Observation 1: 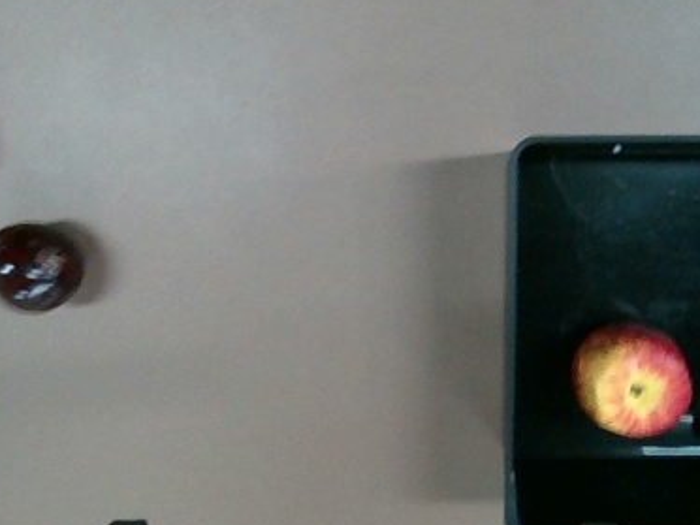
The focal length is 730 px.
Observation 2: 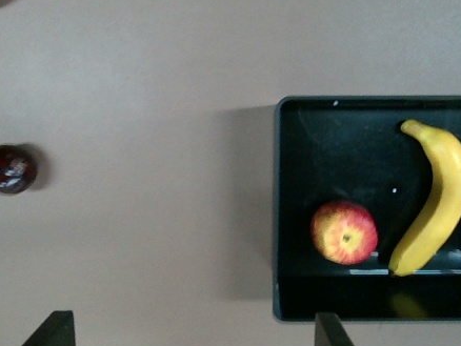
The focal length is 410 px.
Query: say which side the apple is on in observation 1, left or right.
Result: right
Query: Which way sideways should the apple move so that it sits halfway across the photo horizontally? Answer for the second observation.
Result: left
